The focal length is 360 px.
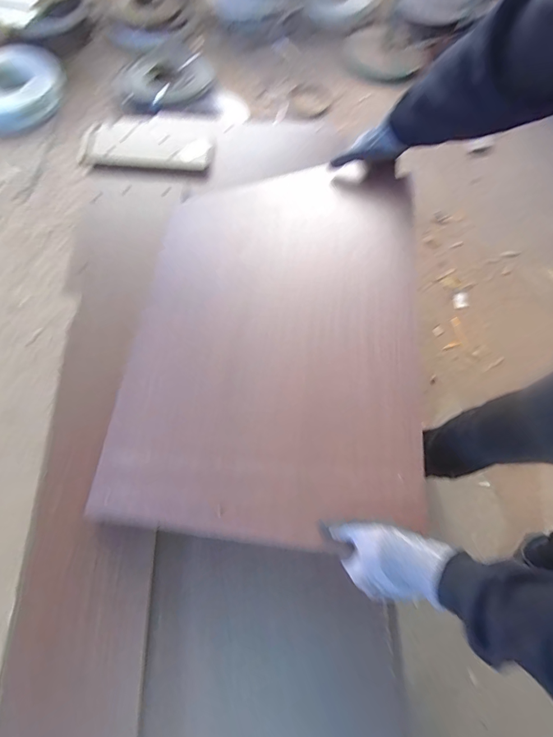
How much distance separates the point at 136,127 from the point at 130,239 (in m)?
0.543

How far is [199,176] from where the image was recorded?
3.142 feet

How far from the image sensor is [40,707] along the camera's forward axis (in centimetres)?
51.6

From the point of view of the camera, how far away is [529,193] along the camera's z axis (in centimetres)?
154.0

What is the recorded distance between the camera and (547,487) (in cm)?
111.8

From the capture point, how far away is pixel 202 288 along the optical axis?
2.414 feet

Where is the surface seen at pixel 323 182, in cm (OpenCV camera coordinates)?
(9.6, -37.8, 73.7)

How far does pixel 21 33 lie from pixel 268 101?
3.390 feet

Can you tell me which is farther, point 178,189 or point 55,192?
point 55,192

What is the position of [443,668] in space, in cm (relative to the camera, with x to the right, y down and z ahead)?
(46.7, 83.9, 101.7)

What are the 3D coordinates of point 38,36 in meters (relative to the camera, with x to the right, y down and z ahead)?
(-1.004, -1.402, 1.536)

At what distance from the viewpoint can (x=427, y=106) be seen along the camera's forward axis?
1.565 feet

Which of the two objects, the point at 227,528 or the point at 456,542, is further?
the point at 456,542

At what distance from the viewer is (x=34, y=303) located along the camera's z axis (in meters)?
1.231

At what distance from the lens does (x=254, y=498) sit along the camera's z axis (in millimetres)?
523

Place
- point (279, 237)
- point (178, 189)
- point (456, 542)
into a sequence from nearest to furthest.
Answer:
point (279, 237), point (178, 189), point (456, 542)

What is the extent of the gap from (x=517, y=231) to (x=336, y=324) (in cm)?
136.9

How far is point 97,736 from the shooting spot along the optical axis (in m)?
0.521

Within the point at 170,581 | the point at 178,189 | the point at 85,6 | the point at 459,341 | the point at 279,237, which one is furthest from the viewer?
the point at 85,6

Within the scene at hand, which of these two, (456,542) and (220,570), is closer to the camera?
(220,570)

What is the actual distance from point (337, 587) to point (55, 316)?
115.2 centimetres

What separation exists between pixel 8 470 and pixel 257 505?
99.3 cm

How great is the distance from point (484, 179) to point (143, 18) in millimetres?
1930
